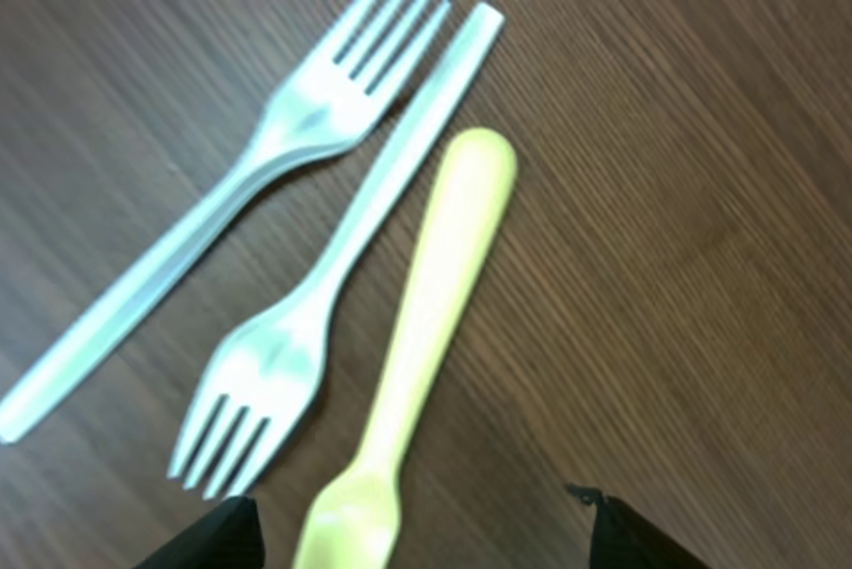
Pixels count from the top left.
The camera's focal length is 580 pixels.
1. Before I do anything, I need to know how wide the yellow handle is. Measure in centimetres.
1.8
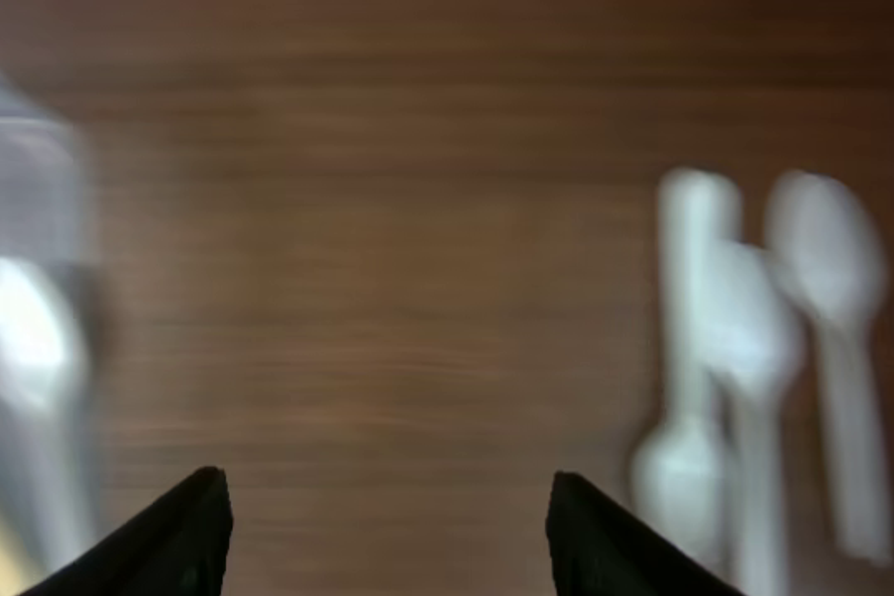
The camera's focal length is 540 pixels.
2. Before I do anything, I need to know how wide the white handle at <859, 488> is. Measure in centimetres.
2.5
